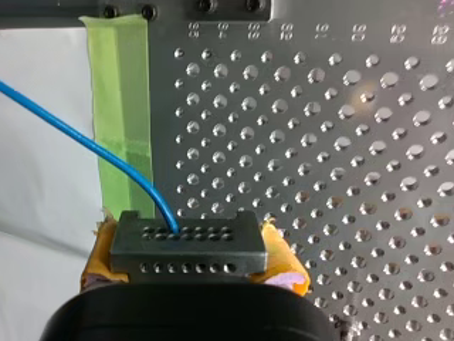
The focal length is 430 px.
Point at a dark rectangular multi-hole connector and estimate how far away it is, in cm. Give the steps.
Pixel: (214, 252)
Edge pixels: (111, 247), (264, 247)
Apparent size = 264 - 111 = 153 px
Physical size ~ 4.1 cm
Depth = focal length * physical size / apparent size = 430 * 4.1 / 153 = 11.5 cm
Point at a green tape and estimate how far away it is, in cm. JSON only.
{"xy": [117, 34], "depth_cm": 30.2}
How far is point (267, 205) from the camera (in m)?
0.30
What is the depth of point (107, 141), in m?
0.34
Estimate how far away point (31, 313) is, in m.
0.48
